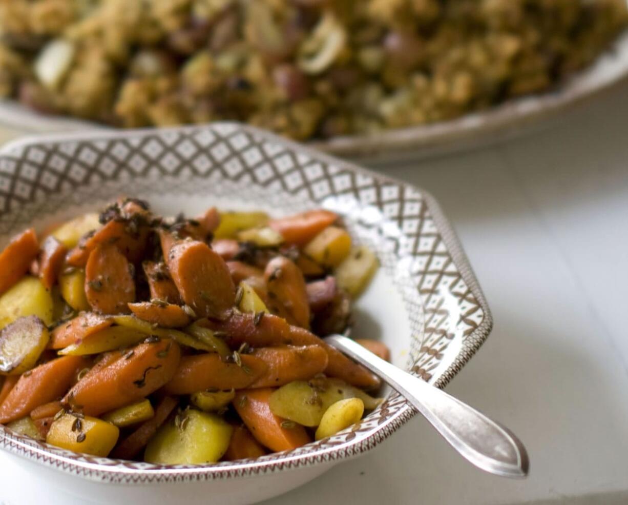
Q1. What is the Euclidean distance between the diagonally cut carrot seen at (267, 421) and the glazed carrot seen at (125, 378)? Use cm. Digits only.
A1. 7.2

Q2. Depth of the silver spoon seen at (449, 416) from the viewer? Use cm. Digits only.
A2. 50.4

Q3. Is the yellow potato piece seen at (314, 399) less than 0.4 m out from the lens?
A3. no

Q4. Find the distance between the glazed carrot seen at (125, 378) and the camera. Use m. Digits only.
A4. 0.543

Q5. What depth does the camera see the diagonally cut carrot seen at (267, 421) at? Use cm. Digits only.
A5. 54.8

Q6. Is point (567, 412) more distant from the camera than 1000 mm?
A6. no

